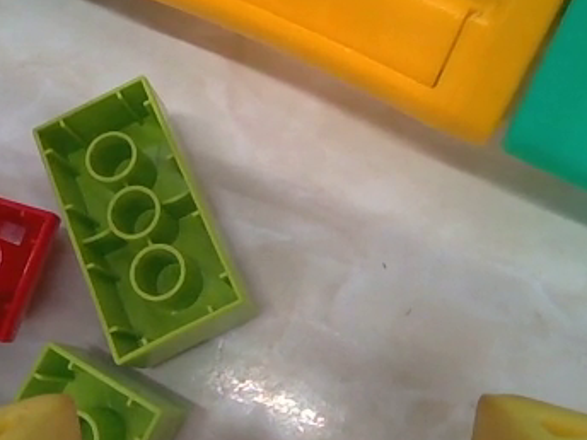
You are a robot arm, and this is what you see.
### Were the photo printed and hung upside down on a wall, which of the long lime brick seen at column 137, row 220 or the small lime brick seen at column 111, row 434 would be seen nearer the floor?
the long lime brick

### If I flick the long lime brick seen at column 137, row 220 sideways toward whichever left-or-right border of the image is closest, does it go right or left?
left

### Should someone behind the camera, looking the same way, grab the long lime brick seen at column 137, row 220 with their right or left hand if they want to reach across their body?
right

